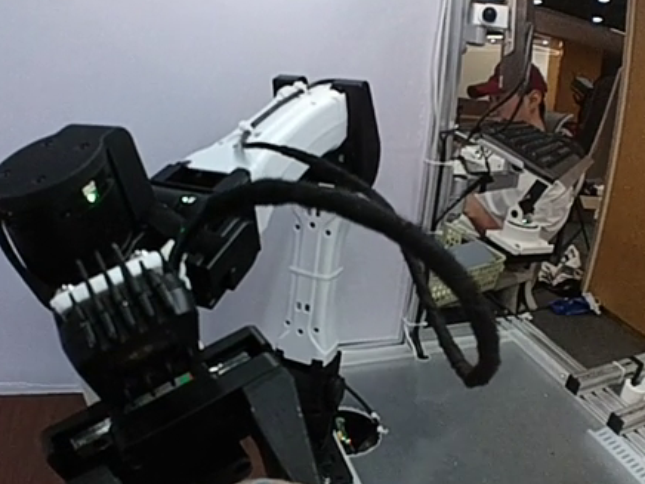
camera range to the surface at (30, 31) ... 54 cm
camera range to the surface at (15, 25) ... 53 cm
camera range to the surface at (129, 441) ... 15 cm
camera range to the surface at (323, 68) ... 68 cm
camera range to the surface at (517, 274) ... 133 cm
camera range to the surface at (623, 193) ... 248 cm
